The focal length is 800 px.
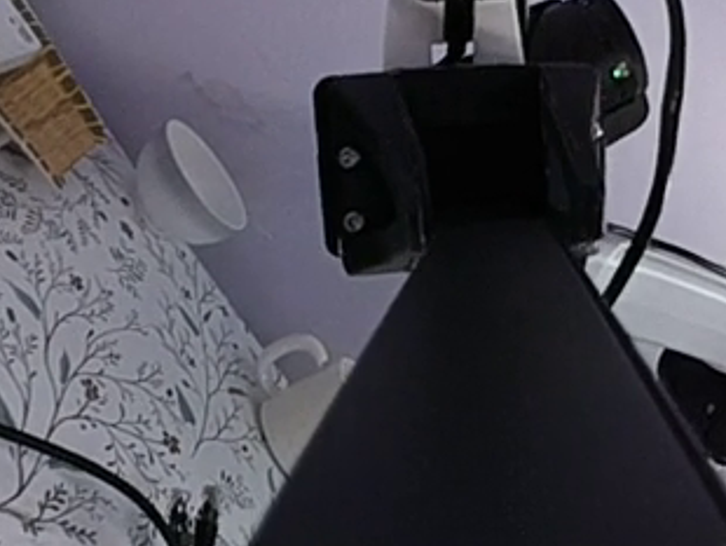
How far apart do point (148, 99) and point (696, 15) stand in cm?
56.6

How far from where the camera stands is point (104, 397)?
48.1cm

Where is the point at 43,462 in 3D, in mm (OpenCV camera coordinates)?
(-170, 95, 391)

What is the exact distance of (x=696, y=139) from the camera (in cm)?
77.7

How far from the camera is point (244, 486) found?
573 mm

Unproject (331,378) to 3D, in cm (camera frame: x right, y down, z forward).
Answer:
(-2.7, 8.7, 65.8)

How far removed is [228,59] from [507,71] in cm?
57.0

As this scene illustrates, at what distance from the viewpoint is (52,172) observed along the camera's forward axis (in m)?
0.532

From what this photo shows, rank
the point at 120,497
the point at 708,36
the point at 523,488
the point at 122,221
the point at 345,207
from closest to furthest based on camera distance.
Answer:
the point at 523,488 → the point at 345,207 → the point at 120,497 → the point at 122,221 → the point at 708,36

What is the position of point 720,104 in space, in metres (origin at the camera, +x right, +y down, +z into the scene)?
(0.368, -0.183, 0.766)

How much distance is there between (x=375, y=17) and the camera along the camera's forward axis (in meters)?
0.762

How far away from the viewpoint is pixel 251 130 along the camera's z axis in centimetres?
79.3

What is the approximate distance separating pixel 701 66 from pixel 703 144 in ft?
0.271

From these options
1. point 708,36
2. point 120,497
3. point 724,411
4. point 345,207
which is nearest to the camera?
point 345,207

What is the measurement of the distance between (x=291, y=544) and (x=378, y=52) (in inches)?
30.24

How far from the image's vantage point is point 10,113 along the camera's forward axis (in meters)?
0.536

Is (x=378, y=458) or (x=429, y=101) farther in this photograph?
(x=429, y=101)

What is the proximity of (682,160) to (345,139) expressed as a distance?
0.639 meters

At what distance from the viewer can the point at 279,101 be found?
30.97 inches

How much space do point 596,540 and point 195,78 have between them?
2.616 ft

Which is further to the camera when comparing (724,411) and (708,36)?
(708,36)

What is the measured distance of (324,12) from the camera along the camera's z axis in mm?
763
